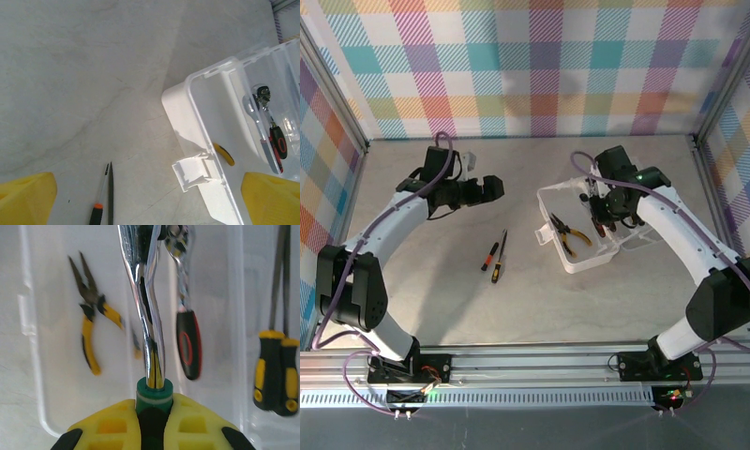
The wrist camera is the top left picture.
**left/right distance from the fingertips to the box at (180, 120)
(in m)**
0.051 to the right

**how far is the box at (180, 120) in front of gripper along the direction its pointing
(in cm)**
18.0

